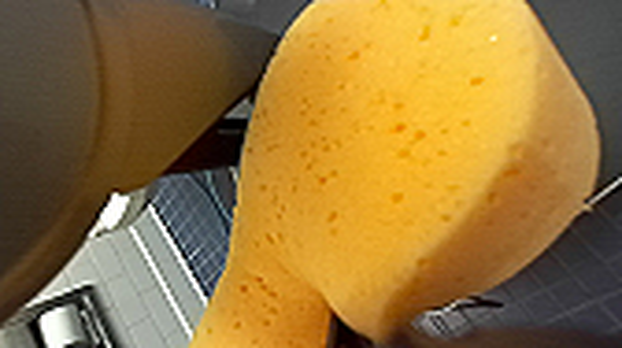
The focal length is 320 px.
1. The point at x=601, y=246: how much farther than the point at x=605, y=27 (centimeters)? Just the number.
21.6
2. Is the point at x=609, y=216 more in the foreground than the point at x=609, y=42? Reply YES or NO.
NO
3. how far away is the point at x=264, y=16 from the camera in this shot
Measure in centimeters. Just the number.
52.2
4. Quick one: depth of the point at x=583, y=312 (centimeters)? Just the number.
54.8
